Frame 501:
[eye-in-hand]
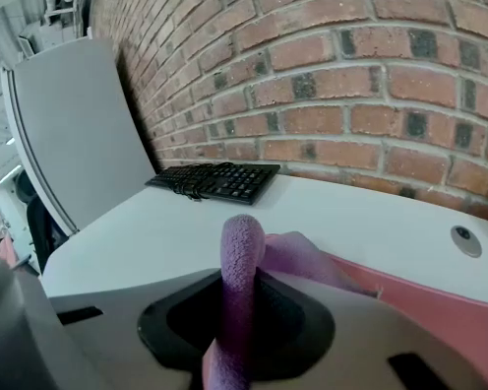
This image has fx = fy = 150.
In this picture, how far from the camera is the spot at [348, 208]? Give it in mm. 190
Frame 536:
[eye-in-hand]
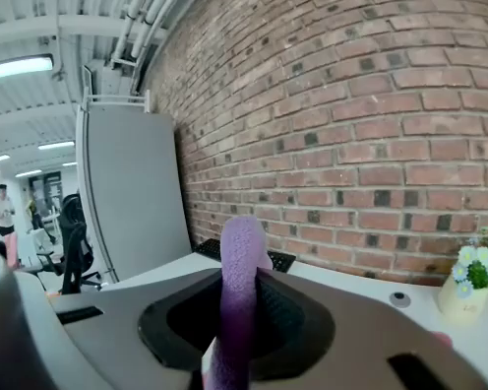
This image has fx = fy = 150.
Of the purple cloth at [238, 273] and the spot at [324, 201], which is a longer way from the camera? spot at [324, 201]
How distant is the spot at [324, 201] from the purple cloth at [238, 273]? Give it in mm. 402
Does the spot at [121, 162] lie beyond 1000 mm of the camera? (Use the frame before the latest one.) No
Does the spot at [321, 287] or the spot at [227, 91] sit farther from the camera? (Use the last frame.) spot at [227, 91]
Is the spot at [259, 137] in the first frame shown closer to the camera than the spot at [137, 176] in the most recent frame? Yes
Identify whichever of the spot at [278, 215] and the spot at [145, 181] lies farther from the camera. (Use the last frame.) spot at [145, 181]
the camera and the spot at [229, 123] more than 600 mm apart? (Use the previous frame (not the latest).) No
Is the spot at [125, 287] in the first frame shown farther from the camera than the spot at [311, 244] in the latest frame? No
